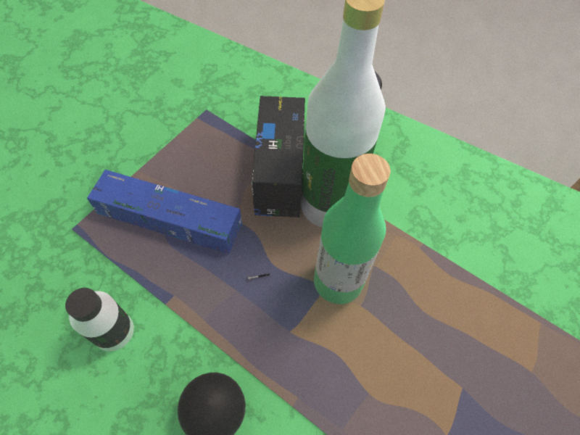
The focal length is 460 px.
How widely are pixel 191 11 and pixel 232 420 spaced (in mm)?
2035

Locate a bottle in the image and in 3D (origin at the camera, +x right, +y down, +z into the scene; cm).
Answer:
(99, 319), at (-18.6, 10.0, 45.5)

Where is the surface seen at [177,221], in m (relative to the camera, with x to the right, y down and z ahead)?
(-0.133, 0.005, 0.554)

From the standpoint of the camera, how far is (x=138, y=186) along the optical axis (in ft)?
1.892

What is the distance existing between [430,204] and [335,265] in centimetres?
22.4

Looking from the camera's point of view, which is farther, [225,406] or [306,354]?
[306,354]

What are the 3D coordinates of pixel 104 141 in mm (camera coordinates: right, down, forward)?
(-265, -108, 663)

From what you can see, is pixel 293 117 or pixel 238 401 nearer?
pixel 238 401

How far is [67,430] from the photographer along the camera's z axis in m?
0.478

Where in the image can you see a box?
(278, 156)

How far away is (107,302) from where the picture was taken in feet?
1.529

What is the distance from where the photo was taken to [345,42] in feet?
1.242

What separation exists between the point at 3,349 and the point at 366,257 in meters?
0.414

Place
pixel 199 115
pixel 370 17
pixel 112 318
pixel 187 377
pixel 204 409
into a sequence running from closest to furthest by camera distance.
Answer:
1. pixel 370 17
2. pixel 204 409
3. pixel 112 318
4. pixel 187 377
5. pixel 199 115

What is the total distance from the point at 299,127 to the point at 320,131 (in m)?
0.135

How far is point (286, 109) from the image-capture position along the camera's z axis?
23.32 inches

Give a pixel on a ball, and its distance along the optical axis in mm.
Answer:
(211, 405), 430 mm

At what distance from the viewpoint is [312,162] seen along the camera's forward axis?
1.637 ft

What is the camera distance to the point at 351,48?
14.93 inches

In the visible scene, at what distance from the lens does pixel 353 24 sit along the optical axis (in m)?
0.359
